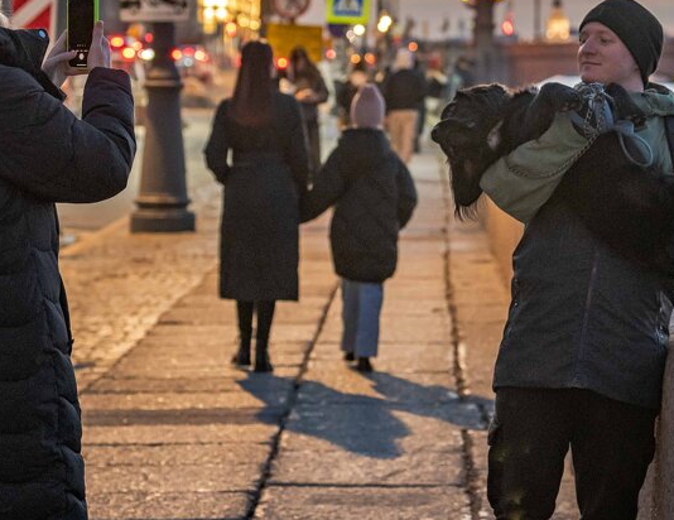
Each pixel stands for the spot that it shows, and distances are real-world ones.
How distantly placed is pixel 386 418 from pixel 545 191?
4.65 m

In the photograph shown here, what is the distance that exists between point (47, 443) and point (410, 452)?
15.1 feet

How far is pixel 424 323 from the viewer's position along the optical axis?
529 inches

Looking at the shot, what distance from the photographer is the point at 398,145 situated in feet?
113

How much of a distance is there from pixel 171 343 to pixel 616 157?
24.9 ft

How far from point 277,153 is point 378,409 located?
74.6 inches

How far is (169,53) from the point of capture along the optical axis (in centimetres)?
2058

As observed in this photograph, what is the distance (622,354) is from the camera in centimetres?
492

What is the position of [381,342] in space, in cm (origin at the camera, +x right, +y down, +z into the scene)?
(25, 47, 1243)

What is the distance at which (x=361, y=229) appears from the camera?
1132 centimetres

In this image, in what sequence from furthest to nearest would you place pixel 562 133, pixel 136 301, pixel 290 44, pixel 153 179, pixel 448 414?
pixel 290 44
pixel 153 179
pixel 136 301
pixel 448 414
pixel 562 133

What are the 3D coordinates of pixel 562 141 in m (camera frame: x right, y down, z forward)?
(0.50, -0.26, 4.90)

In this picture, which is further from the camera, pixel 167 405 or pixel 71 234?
pixel 71 234

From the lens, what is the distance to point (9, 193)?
13.3ft

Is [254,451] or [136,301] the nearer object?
[254,451]

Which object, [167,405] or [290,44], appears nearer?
[167,405]

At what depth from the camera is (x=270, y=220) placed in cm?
1109

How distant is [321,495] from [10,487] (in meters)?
3.64

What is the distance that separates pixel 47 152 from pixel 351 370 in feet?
23.6

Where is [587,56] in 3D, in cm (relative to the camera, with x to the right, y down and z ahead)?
(57, -47, 507)

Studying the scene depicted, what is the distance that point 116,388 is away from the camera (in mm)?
10487

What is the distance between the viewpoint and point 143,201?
829 inches

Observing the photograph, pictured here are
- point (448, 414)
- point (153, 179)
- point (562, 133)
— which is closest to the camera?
point (562, 133)
